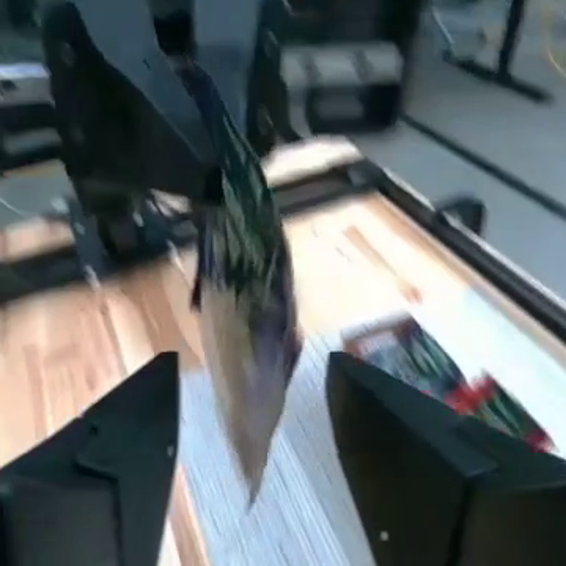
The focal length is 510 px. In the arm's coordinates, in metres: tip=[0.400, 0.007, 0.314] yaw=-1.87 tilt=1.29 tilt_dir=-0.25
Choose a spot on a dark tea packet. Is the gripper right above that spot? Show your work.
Dark tea packet: pixel (246, 299)
Spot straight below the gripper: (261, 368)
Offset right in the picture ≈ -0.001 m
Offset up in the picture ≈ 0.007 m
Picture right, in the arm's axes = (cos(yaw), sin(yaw)) = (cos(-1.87), sin(-1.87)) = (-0.295, -0.956)
Picture up, in the arm's axes = (-sin(yaw), cos(yaw)) = (0.956, -0.295)
Move = offset right × picture right + offset up × picture up = -0.001 × (-0.295, -0.956) + 0.007 × (0.956, -0.295) = (0.007, -0.001) m
Goal = tip + move = (0.400, 0.007) + (0.007, -0.001) = (0.407, 0.006) m
Length of the move = √(0.007² + (-0.001)²) = 0.007 m
Lined up (within 0.02 m)? 0.007 < 0.02, so yes
